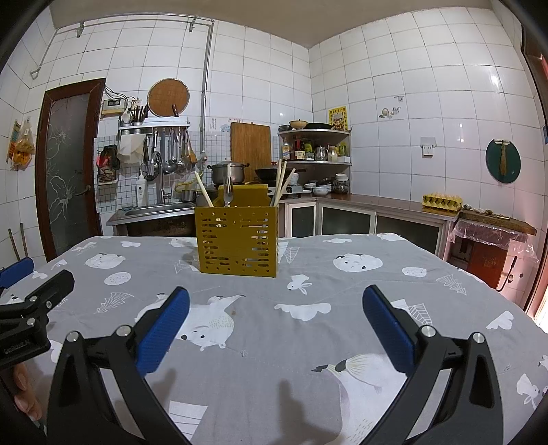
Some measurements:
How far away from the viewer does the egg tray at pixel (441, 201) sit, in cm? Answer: about 111.3 cm
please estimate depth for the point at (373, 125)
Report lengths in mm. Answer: about 1719 mm
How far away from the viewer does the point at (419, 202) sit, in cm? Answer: about 144.7 cm
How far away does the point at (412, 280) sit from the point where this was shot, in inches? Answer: about 12.8 in
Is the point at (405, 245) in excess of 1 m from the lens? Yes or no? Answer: no
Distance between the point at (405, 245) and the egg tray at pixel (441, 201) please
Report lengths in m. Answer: about 1.010 m
